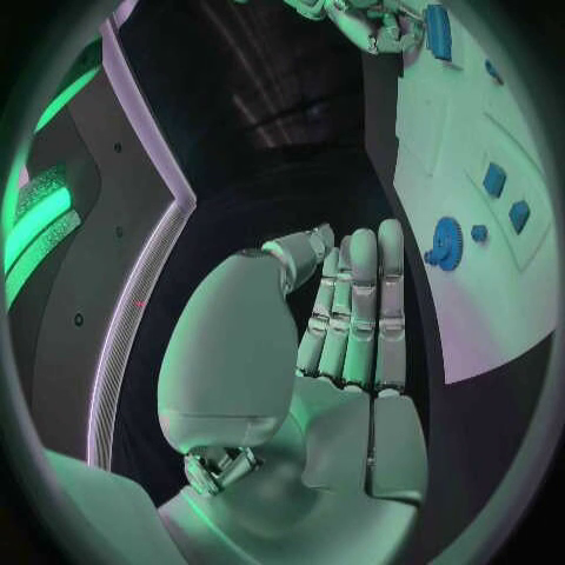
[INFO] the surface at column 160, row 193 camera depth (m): 1.157
